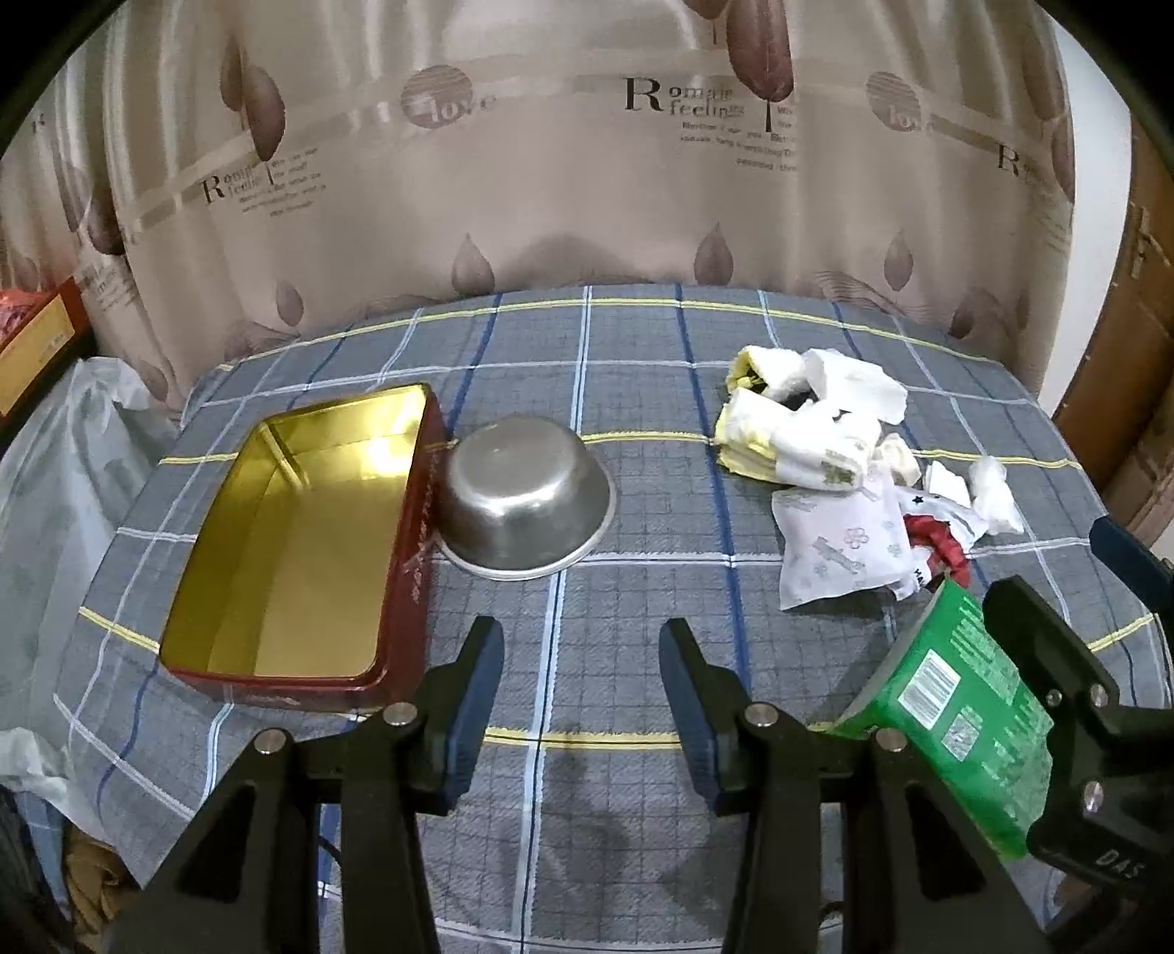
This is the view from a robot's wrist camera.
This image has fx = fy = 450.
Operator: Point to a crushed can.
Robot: There isn't a crushed can in this view.
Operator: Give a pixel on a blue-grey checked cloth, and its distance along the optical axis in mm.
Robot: column 639, row 368, 398 mm
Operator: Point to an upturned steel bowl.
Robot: column 525, row 507
